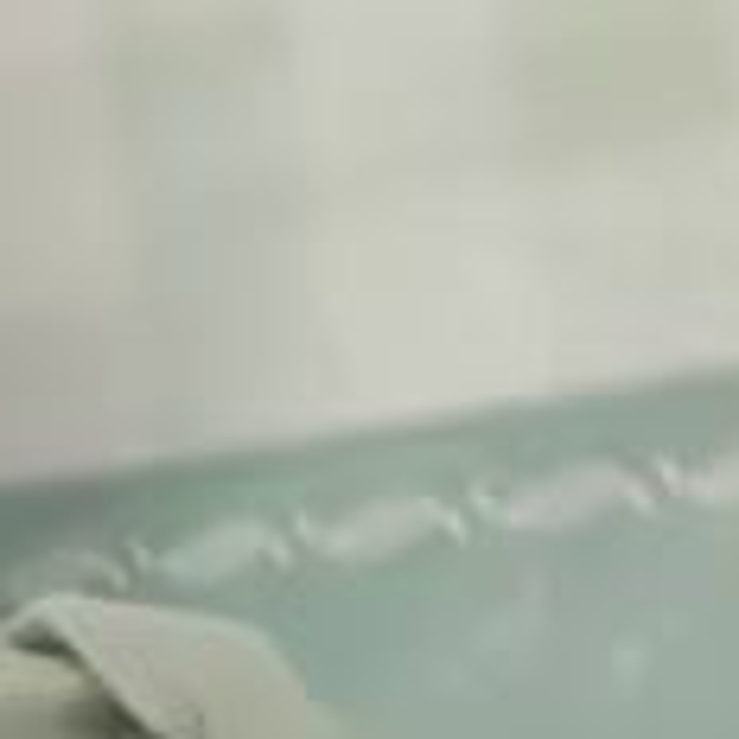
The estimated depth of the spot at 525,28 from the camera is 30.1 centimeters.
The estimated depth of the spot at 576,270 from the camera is 30.1 centimeters.
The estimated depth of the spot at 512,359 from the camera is 30.2 centimeters.
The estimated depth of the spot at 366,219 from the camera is 30.6 centimeters.
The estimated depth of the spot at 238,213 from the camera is 30.9 centimeters.
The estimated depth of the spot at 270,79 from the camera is 30.7 centimeters.
